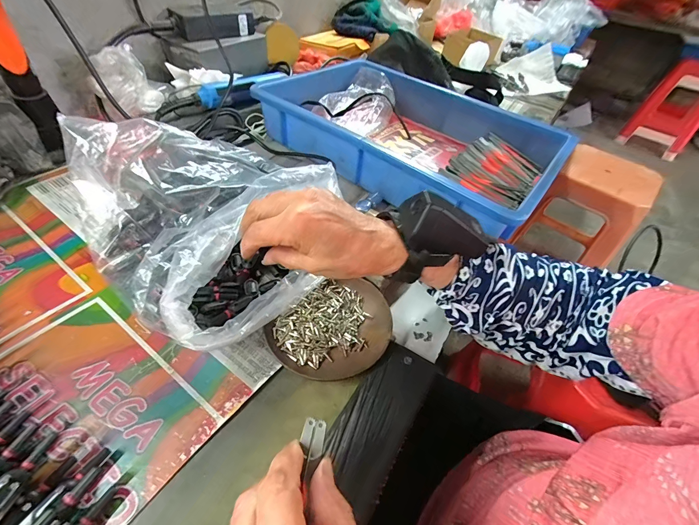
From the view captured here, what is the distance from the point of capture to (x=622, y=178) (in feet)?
3.186

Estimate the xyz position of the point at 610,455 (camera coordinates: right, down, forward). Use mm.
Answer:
(179, 133, 218)

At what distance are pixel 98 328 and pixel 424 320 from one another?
300mm

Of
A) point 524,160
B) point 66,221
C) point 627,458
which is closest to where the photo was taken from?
point 627,458

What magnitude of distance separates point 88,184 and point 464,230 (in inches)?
14.43

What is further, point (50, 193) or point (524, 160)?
point (524, 160)

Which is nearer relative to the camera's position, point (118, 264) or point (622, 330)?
point (622, 330)

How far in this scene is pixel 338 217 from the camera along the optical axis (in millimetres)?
240

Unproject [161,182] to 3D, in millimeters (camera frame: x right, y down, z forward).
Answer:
(-186, -79, 313)

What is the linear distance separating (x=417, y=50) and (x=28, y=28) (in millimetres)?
609

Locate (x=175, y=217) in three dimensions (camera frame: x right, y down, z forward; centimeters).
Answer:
(-18.2, -4.8, 33.2)

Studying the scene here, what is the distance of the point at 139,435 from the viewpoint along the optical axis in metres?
0.228

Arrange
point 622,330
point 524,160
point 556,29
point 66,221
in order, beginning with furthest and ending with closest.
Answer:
point 556,29 → point 524,160 → point 66,221 → point 622,330

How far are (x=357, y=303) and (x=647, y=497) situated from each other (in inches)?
8.91

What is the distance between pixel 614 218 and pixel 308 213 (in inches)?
42.66

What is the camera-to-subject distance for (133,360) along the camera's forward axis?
0.263m

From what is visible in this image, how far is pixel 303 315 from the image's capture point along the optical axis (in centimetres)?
28.9

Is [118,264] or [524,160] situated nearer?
[118,264]

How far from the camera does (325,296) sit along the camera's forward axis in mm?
312

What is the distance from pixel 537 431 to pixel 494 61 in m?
1.050

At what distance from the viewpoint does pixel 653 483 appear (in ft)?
0.576

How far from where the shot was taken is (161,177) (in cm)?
31.4

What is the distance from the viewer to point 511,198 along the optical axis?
45.3 cm
